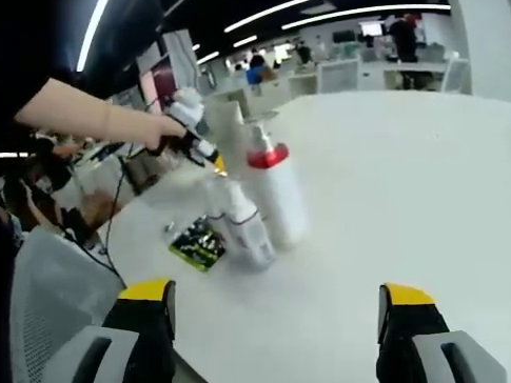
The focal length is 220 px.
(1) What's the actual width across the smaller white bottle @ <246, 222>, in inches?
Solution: It measures about 1.4 inches.
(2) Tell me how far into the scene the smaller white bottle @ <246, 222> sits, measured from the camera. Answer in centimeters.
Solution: 21.5 centimeters or so.
